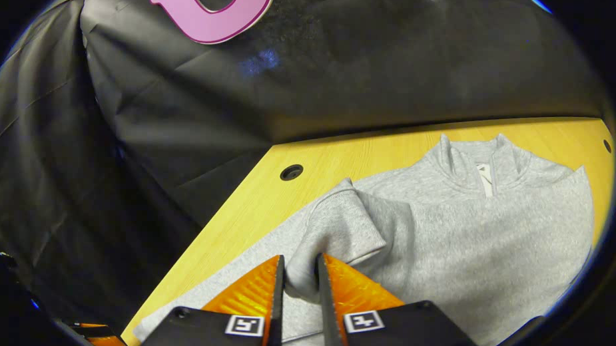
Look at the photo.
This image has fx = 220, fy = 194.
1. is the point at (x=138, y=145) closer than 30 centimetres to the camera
nope
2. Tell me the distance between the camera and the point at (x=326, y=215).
16.8 centimetres
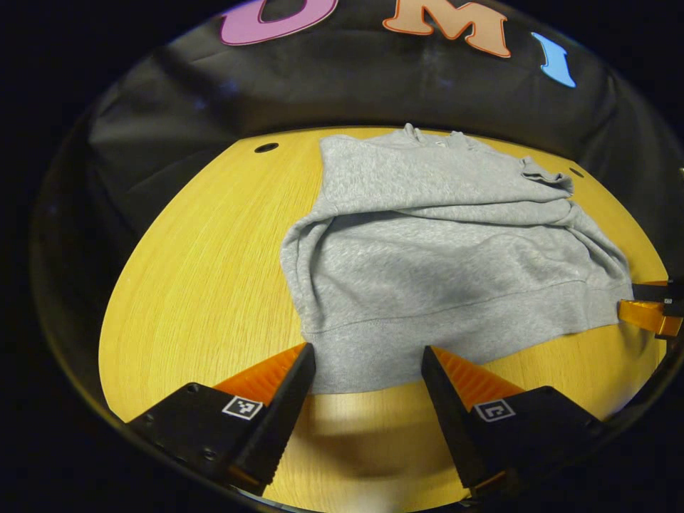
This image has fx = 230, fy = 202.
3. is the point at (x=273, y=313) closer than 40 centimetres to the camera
yep
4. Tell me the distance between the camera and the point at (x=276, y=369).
9.7 centimetres
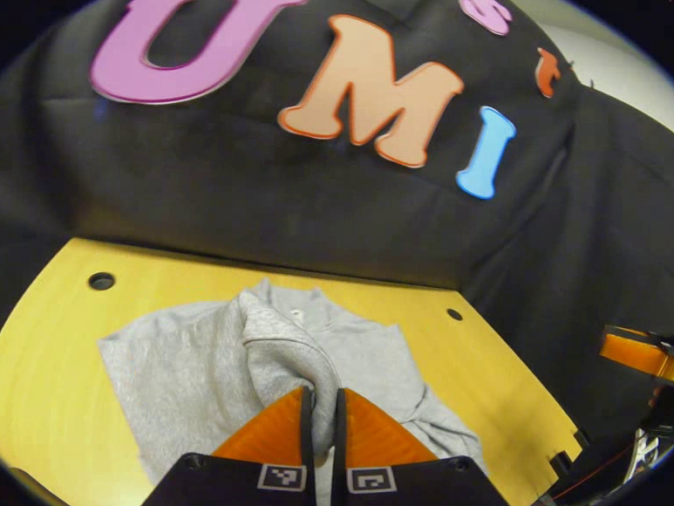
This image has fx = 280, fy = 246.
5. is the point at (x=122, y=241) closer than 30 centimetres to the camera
nope
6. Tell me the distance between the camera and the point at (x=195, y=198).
43.8 centimetres
